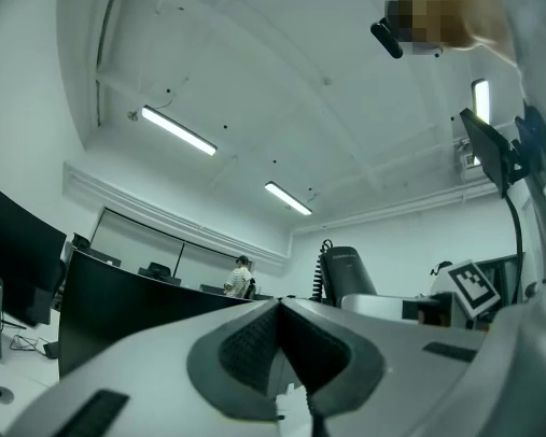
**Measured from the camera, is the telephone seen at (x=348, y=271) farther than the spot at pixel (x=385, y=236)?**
no

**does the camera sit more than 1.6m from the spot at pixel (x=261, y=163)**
yes

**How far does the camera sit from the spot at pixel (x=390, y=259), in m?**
Somewhere near 2.77m.

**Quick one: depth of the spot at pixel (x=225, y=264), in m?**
Depth: 3.79m.

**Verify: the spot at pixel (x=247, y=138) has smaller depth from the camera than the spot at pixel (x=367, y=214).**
yes

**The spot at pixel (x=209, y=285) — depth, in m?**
I'd say 3.42m.

